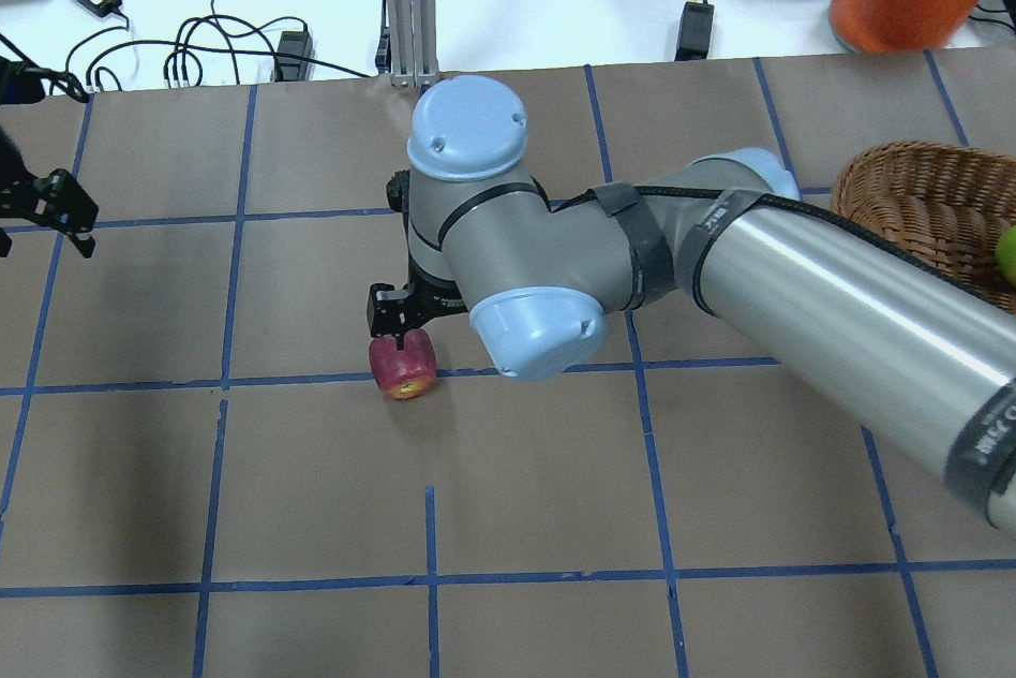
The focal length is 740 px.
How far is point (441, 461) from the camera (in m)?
0.84
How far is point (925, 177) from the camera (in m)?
0.92
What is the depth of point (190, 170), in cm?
103.6
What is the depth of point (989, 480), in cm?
29.5
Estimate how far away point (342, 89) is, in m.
1.08
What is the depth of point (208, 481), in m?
0.84
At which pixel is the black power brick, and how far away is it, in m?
(696, 28), 1.161 m
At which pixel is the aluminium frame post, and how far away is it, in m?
(413, 24), 0.973 m
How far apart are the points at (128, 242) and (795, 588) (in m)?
0.90
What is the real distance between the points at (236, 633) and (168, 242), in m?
0.52
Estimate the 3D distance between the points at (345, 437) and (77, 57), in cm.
84.0
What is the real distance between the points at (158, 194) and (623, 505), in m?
0.73
